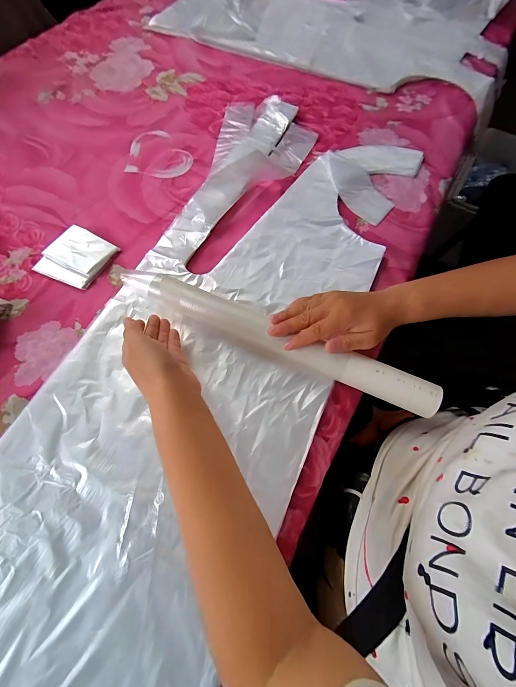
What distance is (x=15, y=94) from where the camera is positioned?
573 mm

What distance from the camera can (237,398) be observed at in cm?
35.4

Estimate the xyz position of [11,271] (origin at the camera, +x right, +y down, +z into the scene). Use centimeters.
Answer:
(-34.0, -9.9, 41.7)

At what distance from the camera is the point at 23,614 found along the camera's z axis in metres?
0.264

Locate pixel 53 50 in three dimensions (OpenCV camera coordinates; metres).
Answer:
(-0.426, -0.610, 0.630)

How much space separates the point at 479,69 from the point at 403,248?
21.57 inches

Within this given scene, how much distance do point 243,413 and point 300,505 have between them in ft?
0.372

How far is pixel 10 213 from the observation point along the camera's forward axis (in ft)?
1.506

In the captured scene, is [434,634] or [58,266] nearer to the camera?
[434,634]

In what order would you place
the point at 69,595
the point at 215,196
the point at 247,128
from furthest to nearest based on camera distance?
1. the point at 247,128
2. the point at 215,196
3. the point at 69,595

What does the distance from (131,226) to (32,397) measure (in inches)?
10.74

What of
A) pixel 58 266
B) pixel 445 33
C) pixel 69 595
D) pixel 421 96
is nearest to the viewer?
pixel 69 595

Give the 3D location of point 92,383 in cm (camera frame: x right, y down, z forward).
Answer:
(-19.3, 4.7, 35.3)

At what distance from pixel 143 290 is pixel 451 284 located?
366 mm

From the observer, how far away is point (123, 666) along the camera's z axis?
0.823ft

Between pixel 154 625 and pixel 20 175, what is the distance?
63.9 centimetres

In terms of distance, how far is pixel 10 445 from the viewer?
1.052 ft

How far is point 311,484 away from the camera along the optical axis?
0.328 metres

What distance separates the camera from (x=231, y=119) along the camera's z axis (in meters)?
0.558

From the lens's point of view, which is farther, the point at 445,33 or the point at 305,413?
the point at 445,33

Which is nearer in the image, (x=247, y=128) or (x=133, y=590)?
(x=133, y=590)

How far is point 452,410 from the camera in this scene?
40.5 cm

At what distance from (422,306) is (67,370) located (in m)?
0.415
